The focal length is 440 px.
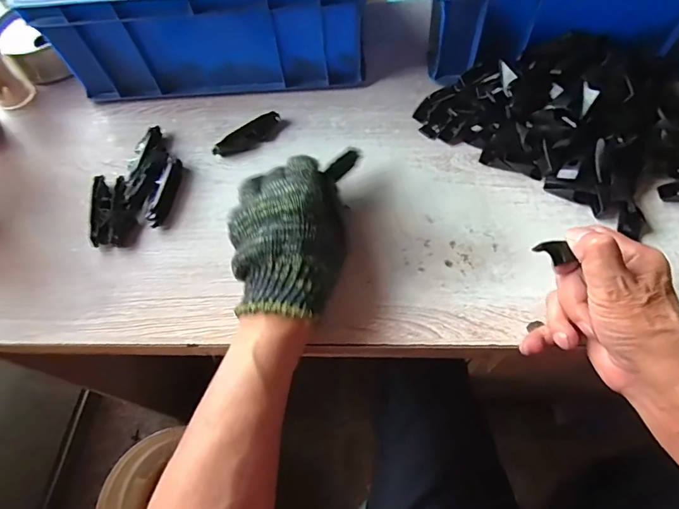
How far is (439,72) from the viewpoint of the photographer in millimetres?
487

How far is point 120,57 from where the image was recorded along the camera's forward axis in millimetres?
461

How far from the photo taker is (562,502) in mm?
902

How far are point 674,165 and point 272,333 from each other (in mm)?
407

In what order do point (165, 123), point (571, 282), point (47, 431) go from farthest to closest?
point (47, 431) → point (165, 123) → point (571, 282)

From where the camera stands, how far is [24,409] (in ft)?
3.757

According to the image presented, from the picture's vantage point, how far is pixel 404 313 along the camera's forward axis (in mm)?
380

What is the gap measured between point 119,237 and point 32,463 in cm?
111.7

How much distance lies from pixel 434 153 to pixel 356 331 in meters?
0.209

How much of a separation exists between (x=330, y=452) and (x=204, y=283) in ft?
2.614

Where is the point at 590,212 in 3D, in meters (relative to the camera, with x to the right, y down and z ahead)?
(0.239, -0.040, 0.415)

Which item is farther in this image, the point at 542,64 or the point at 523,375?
the point at 523,375

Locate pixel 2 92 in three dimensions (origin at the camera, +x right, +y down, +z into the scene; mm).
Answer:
(-396, -191, 514)

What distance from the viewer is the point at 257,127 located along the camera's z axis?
0.471m

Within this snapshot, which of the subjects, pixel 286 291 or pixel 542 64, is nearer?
pixel 286 291

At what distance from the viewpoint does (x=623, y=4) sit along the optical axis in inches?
16.24

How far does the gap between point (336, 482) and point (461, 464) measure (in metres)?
0.582

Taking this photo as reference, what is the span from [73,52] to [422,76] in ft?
1.235

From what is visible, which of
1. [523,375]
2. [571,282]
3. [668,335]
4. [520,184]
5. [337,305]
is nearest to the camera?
[668,335]

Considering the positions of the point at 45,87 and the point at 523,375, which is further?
the point at 523,375

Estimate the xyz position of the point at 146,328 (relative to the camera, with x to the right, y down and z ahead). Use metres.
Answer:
(-0.171, 0.066, 0.387)

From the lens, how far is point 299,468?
3.442 feet

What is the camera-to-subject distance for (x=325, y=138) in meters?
0.479
